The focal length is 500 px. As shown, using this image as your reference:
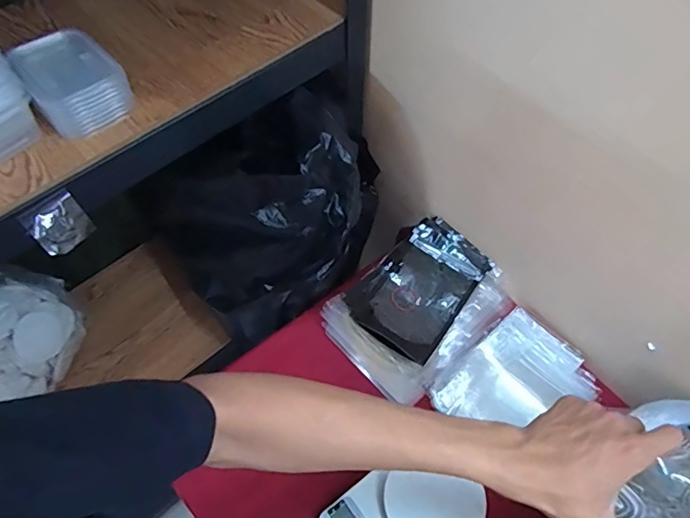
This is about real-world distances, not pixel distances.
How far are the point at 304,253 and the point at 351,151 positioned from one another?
0.146m

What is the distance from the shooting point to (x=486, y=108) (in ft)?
2.228

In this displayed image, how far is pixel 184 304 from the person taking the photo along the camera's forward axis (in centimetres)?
97.7

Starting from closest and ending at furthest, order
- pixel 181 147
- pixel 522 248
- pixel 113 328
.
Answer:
pixel 181 147
pixel 522 248
pixel 113 328

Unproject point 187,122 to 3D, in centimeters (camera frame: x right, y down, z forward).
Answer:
(-16.8, -14.4, 53.5)

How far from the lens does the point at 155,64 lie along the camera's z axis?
23.04 inches

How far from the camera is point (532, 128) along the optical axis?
2.179 ft

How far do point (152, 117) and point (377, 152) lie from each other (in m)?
0.362

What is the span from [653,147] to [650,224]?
93 millimetres

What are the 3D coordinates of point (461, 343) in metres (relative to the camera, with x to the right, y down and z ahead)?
(0.162, 0.118, 0.698)

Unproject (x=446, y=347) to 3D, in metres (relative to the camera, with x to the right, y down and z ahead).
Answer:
(0.140, 0.123, 0.693)

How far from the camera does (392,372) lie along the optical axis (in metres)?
0.659

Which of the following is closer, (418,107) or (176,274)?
(418,107)

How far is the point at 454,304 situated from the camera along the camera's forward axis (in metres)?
0.710

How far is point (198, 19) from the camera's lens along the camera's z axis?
2.024 ft

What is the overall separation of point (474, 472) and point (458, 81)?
1.625 ft

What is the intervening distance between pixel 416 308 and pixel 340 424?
349 mm

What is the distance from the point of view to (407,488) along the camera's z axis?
0.594 meters

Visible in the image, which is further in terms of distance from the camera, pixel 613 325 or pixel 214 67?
pixel 613 325

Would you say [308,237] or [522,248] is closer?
[308,237]

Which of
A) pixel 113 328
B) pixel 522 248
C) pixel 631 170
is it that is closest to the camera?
pixel 631 170

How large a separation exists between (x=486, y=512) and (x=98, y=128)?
0.598 meters

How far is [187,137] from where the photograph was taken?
0.549m
